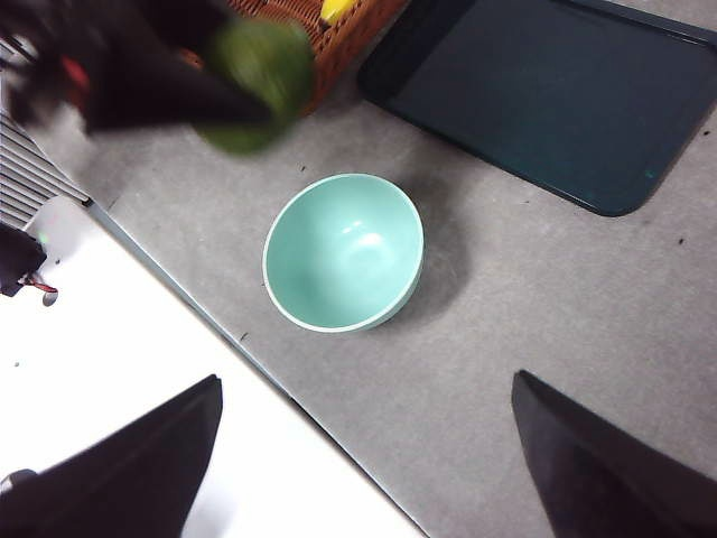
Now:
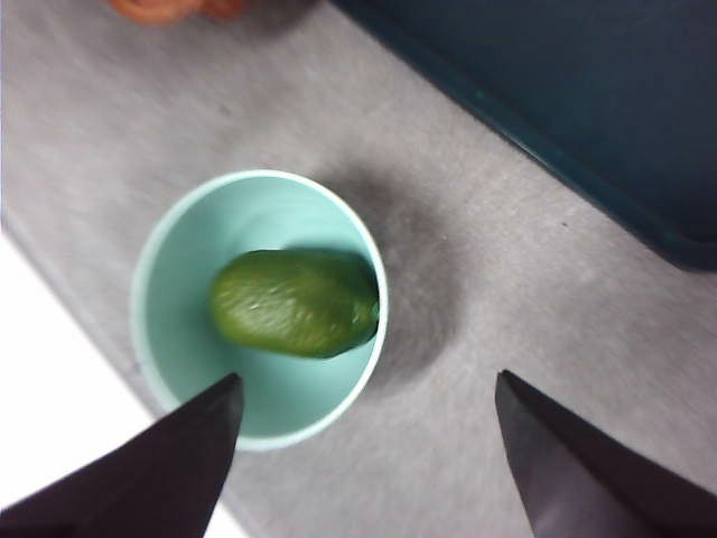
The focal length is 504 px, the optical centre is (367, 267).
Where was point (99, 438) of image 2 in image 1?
hidden
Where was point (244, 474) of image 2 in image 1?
[324, 398]
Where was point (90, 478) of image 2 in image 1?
on the gripper
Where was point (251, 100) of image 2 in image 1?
[321, 159]
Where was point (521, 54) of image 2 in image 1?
[487, 113]
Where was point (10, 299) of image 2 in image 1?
[145, 306]
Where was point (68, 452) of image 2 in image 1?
hidden
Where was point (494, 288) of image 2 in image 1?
[488, 245]
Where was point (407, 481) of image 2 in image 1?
[443, 380]
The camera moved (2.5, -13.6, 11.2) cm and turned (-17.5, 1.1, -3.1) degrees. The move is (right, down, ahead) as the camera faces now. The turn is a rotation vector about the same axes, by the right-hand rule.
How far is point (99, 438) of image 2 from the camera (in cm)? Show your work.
In image 1: hidden, so can't triangulate
Depth ≈ 30.4 cm
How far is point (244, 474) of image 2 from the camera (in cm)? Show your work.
In image 1: (324, 398)
Lens distortion: small
Corrected for the turn = (324, 398) rotated by (17.5, -1.1, 3.1) degrees = (313, 239)
Shift in y = 239 - 474 = -235 px
Pixels from centre = 239 - 267 = -28 px
Depth = (focal length · move down - pixels from centre · move ahead) / shift = (504 · (-13.6) - (-28) · 11.2) / (-235) = (-6854.4 - (-313.6)) / (-235) = -6540.8 / (-235) = 27.8 cm
